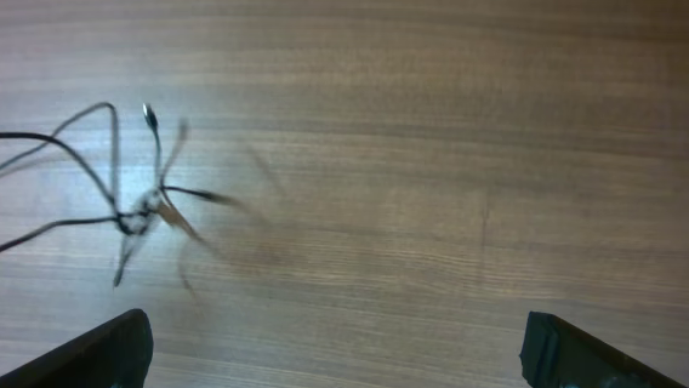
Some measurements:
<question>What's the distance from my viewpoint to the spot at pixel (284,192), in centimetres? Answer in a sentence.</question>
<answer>The distance from the camera to the spot at pixel (284,192) is 40.2 centimetres.</answer>
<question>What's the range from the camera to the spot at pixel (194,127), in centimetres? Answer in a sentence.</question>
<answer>The camera is separated from the spot at pixel (194,127) by 42.4 centimetres.</answer>
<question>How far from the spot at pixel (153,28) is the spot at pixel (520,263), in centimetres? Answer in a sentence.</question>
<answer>The spot at pixel (520,263) and the spot at pixel (153,28) are 47.0 centimetres apart.</answer>
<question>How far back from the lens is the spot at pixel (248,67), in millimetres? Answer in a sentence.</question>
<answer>The distance from the camera to the spot at pixel (248,67) is 427 millimetres.</answer>
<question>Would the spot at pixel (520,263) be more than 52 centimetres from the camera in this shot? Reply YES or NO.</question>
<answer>NO</answer>
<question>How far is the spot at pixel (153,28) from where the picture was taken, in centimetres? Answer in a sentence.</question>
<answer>Along the camera's viewing axis, the spot at pixel (153,28) is 44.8 centimetres out.</answer>
